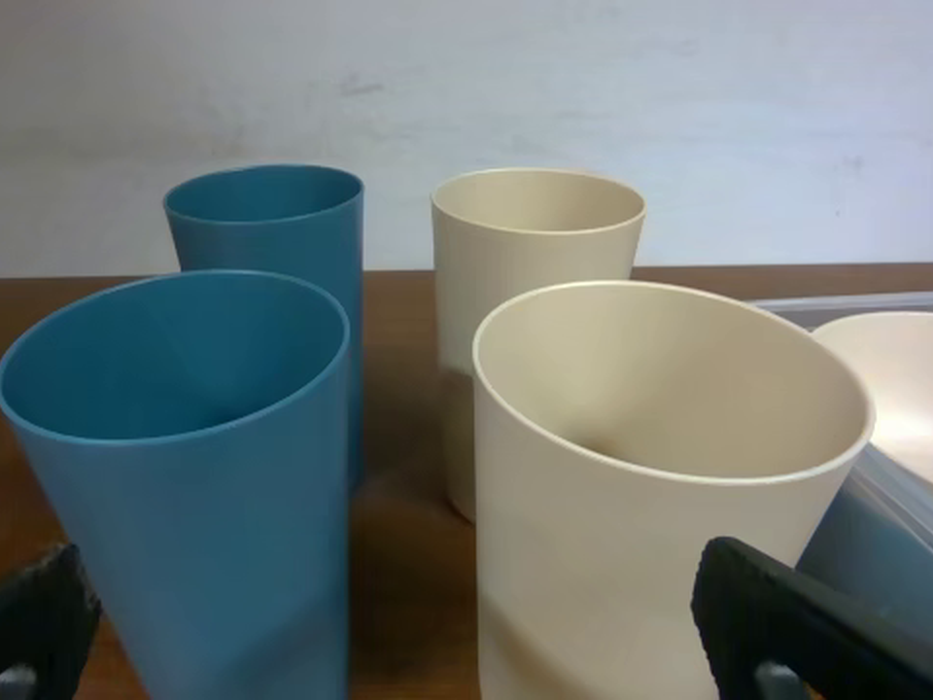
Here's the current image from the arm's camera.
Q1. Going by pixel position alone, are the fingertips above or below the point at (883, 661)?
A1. above

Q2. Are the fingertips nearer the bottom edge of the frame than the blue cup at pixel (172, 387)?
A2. yes

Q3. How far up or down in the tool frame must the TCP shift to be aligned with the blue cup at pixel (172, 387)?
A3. down: 3.0 centimeters

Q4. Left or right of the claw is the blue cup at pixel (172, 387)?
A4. left

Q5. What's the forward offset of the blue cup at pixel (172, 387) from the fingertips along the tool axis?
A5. 11.1 centimeters

